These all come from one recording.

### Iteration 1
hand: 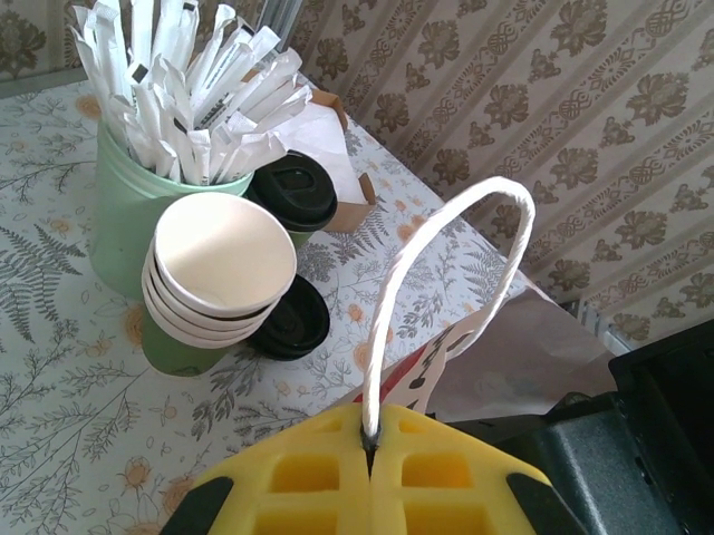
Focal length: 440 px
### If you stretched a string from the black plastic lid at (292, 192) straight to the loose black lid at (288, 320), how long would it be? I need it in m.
~0.128 m.

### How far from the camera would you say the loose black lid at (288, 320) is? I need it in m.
~0.426 m.

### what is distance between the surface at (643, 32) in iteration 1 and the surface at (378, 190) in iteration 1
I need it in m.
~0.391 m.


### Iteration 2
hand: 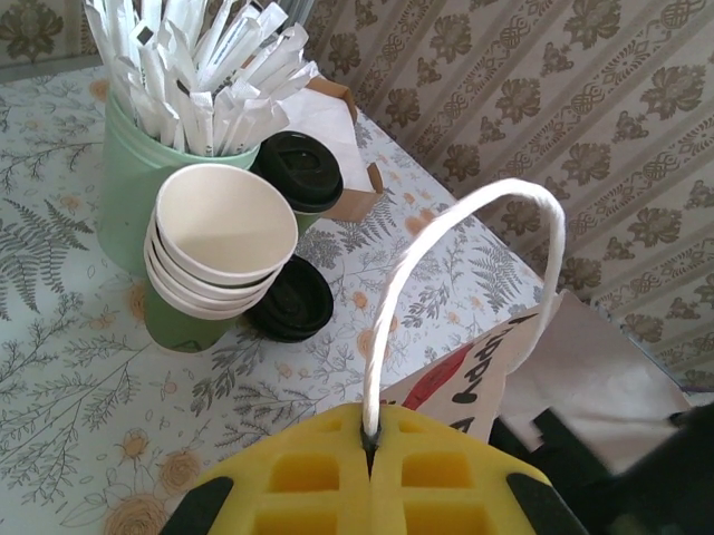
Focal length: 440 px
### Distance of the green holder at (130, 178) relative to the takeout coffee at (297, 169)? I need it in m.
~0.133 m.

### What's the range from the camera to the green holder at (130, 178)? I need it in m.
~0.304 m.

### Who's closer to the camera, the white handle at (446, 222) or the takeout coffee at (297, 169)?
The white handle.


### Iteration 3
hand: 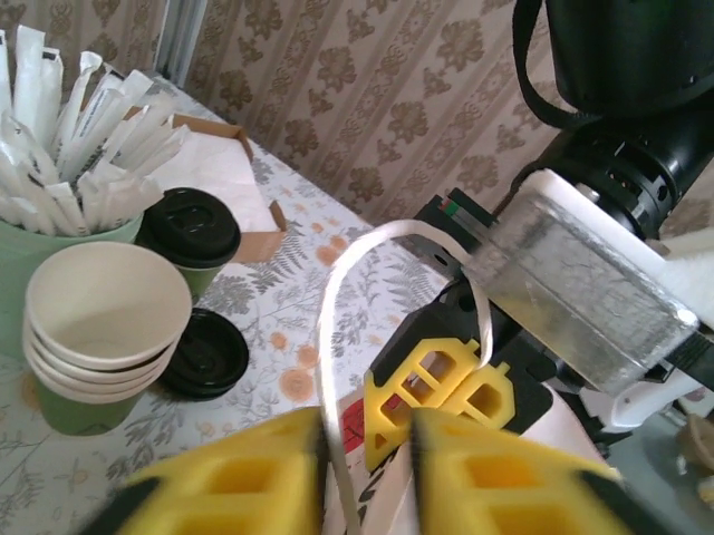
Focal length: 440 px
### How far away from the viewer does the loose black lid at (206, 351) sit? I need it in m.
~0.422 m.

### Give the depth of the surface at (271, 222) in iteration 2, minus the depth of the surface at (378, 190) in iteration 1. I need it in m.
-0.339 m.

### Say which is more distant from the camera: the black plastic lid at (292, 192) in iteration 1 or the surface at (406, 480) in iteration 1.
The black plastic lid at (292, 192) in iteration 1.

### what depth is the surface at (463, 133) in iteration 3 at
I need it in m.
~0.679 m.

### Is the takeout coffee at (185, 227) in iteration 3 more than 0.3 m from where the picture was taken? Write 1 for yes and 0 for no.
1

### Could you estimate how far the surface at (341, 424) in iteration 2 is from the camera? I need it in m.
~0.082 m.

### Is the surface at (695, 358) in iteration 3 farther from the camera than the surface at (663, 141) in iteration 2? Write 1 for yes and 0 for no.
0

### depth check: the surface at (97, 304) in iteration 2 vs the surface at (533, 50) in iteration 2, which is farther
The surface at (533, 50) in iteration 2.

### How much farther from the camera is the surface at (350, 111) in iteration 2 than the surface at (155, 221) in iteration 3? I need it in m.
0.253 m.

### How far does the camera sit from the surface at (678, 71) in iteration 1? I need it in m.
~0.548 m.

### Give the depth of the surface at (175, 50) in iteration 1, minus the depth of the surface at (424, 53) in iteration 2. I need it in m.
-0.391 m.

